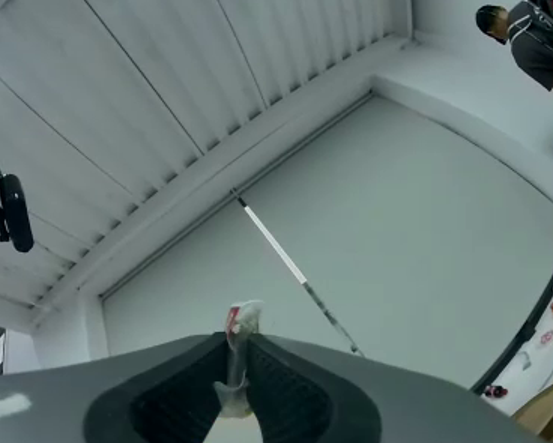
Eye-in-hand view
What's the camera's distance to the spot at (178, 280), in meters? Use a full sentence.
Relative to the camera, the spot at (178, 280) sits at a depth of 1.657 m.

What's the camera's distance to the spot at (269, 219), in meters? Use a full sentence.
Relative to the camera, the spot at (269, 219) sits at a depth of 1.707 m.

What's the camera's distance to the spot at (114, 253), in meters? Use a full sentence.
Relative to the camera, the spot at (114, 253) sits at a depth of 1.682 m.

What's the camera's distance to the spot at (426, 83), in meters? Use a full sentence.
Relative to the camera, the spot at (426, 83) sits at a depth of 1.708 m.

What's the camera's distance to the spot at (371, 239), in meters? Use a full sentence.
Relative to the camera, the spot at (371, 239) sits at a depth of 1.406 m.

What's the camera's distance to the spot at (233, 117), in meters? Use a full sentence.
Relative to the camera, the spot at (233, 117) sits at a depth of 1.834 m.

